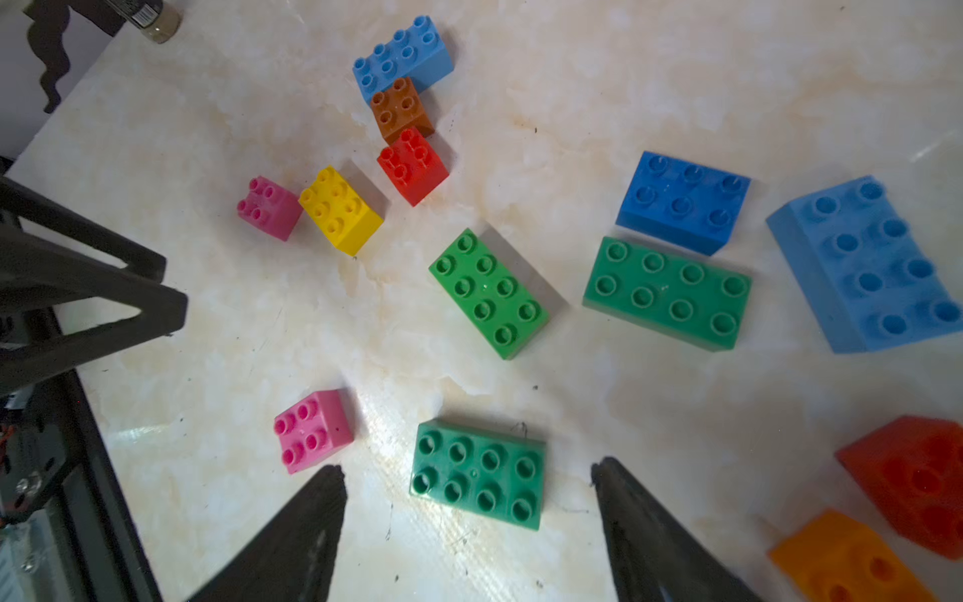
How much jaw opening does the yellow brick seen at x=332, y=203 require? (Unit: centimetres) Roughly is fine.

3 centimetres

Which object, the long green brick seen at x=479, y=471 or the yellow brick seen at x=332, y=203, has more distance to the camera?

The yellow brick

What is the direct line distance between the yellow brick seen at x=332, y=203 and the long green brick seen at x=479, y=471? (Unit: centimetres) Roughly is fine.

18 centimetres

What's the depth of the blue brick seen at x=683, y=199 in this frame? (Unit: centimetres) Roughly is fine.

16 centimetres

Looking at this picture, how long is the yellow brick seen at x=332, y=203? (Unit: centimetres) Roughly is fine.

5 centimetres

